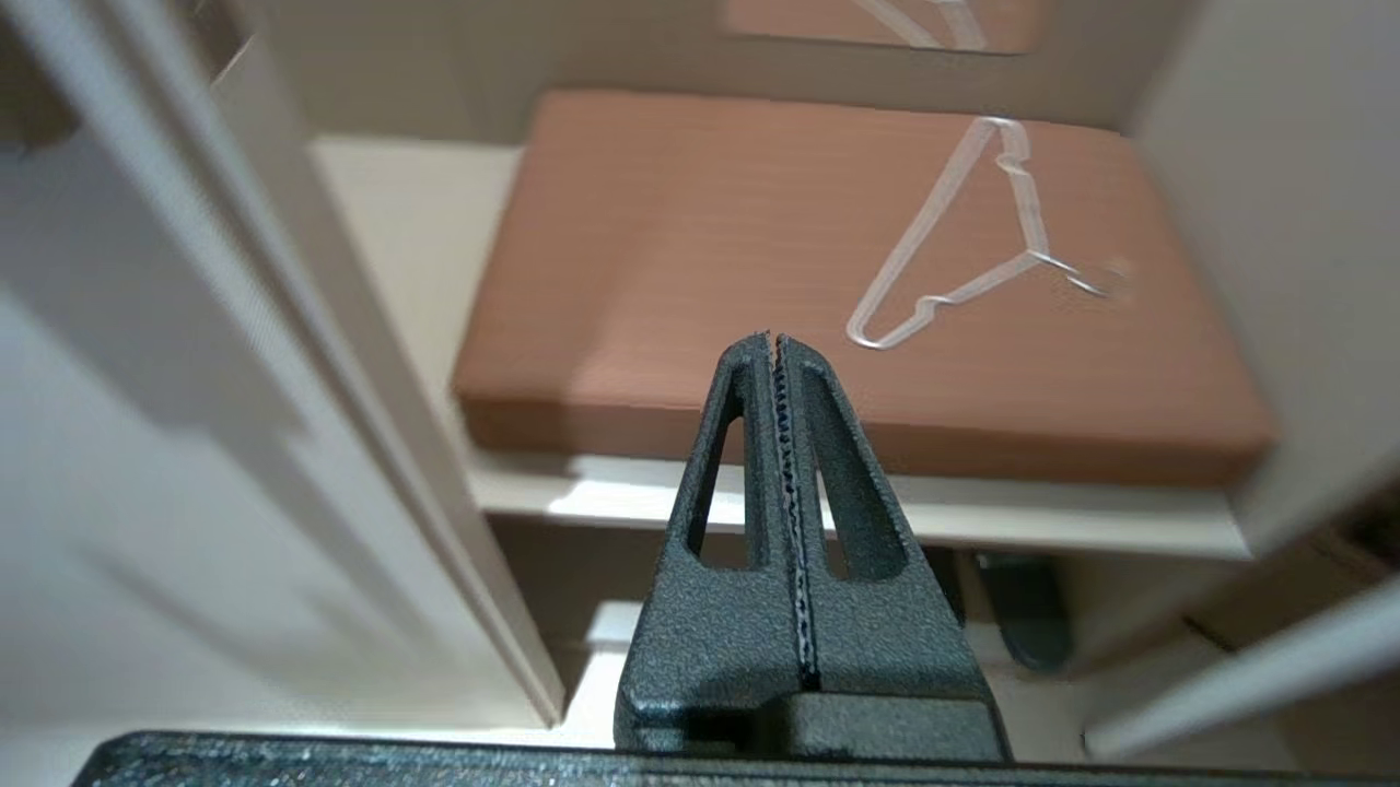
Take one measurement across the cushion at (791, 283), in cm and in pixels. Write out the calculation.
True size ≈ 67.4 cm
Edge pixels: (487, 266), (1212, 308)
Apparent size = √((1212 − 487)² + (308 − 266)²) = 726 px
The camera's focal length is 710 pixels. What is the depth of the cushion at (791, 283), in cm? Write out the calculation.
Depth = focal length × true size / apparent size = 710 × 67.4 / 726 = 65.9 cm
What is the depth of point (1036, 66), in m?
0.788
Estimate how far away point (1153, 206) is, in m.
0.743
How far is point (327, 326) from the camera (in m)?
0.291
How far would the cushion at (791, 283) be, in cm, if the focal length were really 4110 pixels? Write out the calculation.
Depth = focal length × true size / apparent size = 4110 × 67.4 / 726 = 381.6 cm
